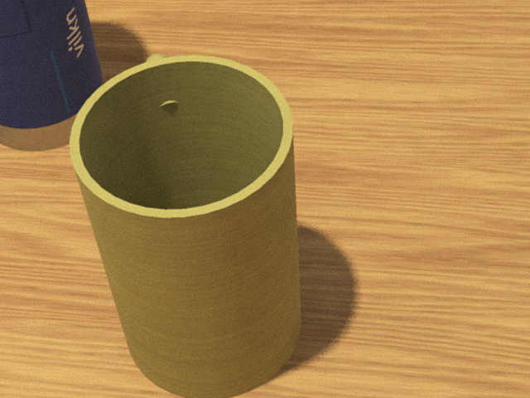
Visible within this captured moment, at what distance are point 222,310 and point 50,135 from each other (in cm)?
16.4

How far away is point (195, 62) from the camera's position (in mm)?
324

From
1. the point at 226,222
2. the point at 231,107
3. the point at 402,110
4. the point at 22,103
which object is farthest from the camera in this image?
the point at 402,110

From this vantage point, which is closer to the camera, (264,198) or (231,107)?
(264,198)

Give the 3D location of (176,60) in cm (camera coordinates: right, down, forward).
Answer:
(-2.9, -4.6, 32.4)

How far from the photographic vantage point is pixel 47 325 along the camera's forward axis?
0.389 metres

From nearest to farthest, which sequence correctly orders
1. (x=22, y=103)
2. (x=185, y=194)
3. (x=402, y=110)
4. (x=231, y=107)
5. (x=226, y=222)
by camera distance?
(x=226, y=222) → (x=231, y=107) → (x=185, y=194) → (x=22, y=103) → (x=402, y=110)

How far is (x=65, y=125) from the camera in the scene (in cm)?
44.4

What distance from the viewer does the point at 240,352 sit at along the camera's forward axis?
13.50 inches

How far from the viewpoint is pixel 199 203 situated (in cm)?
38.0

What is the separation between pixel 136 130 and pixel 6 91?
0.360 ft

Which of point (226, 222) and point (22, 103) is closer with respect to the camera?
point (226, 222)

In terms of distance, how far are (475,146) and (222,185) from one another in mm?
132

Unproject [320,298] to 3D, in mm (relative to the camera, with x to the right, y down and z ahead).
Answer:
(22, 40, 390)

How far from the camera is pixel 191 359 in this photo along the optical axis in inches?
13.44

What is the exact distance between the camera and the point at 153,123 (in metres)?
0.341

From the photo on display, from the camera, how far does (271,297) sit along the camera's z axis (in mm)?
331

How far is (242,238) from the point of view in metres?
0.297

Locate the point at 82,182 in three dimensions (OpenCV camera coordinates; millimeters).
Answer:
(-55, -5, 292)

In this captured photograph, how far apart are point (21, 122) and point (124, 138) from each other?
0.117 m

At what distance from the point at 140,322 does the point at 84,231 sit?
0.095m

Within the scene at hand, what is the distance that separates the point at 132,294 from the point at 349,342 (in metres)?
0.097
